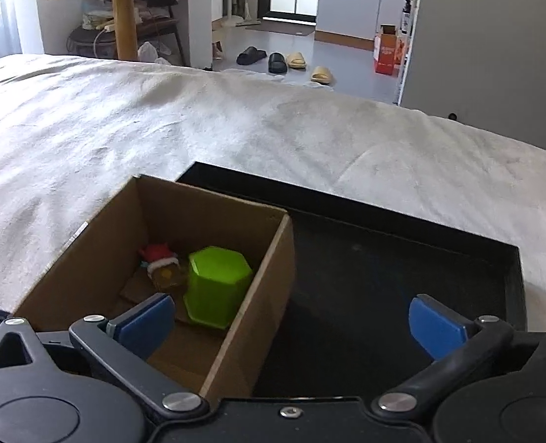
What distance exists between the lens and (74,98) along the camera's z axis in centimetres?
72.3

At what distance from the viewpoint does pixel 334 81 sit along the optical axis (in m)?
1.94

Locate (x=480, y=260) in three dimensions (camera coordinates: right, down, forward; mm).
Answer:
(238, 47, 373)

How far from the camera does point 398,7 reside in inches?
85.30

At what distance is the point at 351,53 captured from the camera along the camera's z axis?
7.761 feet

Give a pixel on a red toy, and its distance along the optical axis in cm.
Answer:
[156,251], 33.4 cm

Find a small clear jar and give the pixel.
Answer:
(167, 273)

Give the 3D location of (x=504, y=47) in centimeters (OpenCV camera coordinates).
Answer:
(94.8, -71.0, 116.6)

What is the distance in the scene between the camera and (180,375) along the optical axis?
0.27 metres

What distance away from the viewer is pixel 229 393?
20.9cm

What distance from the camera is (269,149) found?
553 mm

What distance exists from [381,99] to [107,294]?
5.968 ft

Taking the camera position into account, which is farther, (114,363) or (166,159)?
(166,159)

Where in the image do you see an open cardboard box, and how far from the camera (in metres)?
(266,278), 0.244 metres

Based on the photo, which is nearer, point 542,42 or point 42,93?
point 42,93

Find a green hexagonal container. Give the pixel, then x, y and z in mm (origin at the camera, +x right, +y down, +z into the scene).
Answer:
[217, 285], at (-43, 50, 280)

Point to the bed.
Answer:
[133,130]

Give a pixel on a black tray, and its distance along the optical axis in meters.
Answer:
[379, 268], 0.371 meters

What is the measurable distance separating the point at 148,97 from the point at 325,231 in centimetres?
52.5

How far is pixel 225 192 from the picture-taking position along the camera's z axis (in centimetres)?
45.5

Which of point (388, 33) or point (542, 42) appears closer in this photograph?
point (542, 42)

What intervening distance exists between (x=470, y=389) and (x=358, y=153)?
1.748 ft

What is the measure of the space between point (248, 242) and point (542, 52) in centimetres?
154.7
